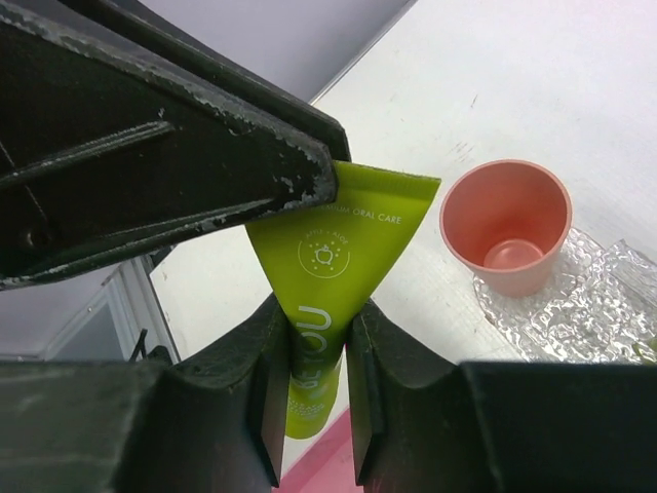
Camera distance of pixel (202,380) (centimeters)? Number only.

6.6

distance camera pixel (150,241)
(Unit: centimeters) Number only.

9.1

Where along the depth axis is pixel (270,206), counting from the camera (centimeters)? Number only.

8.8

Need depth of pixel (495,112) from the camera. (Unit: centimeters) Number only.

45.9

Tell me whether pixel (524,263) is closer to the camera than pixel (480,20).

yes

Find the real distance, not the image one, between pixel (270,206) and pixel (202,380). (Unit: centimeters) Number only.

3.8

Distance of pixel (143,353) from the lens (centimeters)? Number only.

58.6

